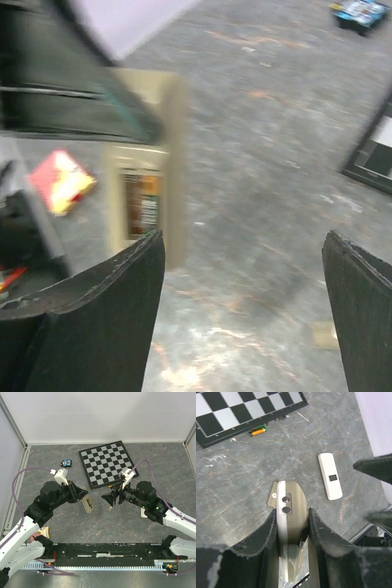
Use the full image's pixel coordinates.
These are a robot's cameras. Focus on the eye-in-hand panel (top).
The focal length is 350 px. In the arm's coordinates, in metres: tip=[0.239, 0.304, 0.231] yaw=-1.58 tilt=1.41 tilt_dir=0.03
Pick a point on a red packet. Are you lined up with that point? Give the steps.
Red packet: at (62, 181)
Spot straight below the gripper: (305, 326)
Offset right in the picture: about -0.314 m
Offset up in the picture: about 0.199 m
Picture right, in the arm's axes = (cos(yaw), sin(yaw)) = (cos(-1.58), sin(-1.58)) = (-0.009, -1.000)
Picture up, in the arm's axes = (-sin(yaw), cos(yaw)) = (1.000, -0.009)
Move = offset right * picture right + offset up * picture up = -0.314 * (-0.009, -1.000) + 0.199 * (1.000, -0.009) = (0.202, 0.312) m
Target = tip + move = (0.239, 0.304) + (0.202, 0.312) = (0.441, 0.616) m
Distance to move = sqrt(0.202^2 + 0.312^2) = 0.372 m
Lined up (within 0.02 m)? 0.372 >= 0.02, so no
